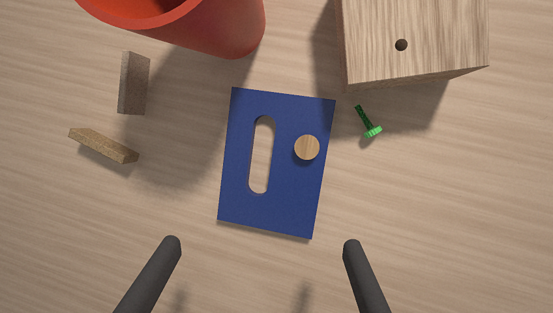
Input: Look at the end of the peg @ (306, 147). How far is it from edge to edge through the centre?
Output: 0.8 in
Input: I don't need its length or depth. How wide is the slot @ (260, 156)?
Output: 0.8 in
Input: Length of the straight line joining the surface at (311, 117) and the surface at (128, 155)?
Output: 6.7 in
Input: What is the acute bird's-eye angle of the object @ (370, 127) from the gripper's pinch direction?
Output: 57°
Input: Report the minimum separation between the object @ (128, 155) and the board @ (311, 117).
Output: 3.5 in
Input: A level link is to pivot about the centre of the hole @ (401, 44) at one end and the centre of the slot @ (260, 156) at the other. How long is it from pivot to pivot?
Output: 4.9 in
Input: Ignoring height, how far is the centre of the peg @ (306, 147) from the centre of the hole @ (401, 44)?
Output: 3.5 in
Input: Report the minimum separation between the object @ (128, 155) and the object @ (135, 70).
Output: 1.4 in
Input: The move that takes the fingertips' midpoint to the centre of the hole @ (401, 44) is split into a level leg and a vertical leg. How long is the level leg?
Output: 5.8 in
